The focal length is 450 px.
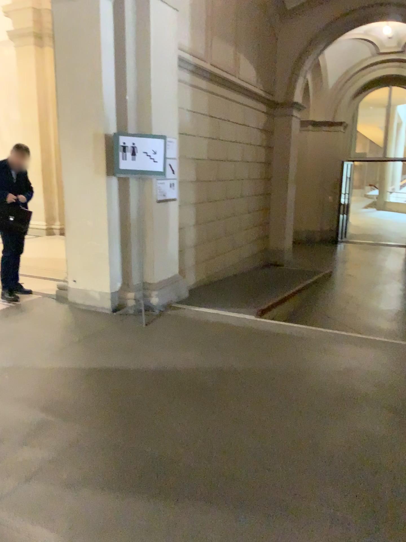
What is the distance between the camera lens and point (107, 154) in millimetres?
4375

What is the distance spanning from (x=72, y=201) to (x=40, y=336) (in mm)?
1447

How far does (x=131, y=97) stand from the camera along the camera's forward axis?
445 centimetres

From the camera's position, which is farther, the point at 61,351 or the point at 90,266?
the point at 90,266

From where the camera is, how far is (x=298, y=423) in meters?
2.73

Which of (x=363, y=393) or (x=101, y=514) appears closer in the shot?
(x=101, y=514)

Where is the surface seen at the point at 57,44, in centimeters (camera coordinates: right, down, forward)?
(-144, -221, 443)

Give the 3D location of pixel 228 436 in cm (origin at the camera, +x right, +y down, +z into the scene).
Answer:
(14, 96, 259)

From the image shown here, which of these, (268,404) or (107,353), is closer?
(268,404)

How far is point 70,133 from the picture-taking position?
4.51 meters

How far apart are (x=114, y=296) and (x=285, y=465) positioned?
289 centimetres

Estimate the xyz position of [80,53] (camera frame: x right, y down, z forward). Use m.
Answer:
(-1.19, -2.08, 4.33)

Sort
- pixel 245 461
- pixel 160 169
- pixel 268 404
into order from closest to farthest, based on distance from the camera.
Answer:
pixel 245 461 < pixel 268 404 < pixel 160 169

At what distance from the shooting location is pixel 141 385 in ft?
10.4

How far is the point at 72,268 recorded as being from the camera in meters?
4.90

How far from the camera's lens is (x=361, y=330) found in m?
4.38

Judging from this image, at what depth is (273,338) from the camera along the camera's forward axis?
4.07 metres

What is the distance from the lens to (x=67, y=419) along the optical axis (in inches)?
108

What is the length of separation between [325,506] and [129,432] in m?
1.14

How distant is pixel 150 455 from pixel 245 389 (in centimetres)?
95

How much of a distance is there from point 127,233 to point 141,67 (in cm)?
164

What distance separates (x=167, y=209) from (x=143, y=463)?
9.79ft

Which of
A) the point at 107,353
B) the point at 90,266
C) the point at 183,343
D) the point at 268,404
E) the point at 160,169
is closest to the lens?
the point at 268,404
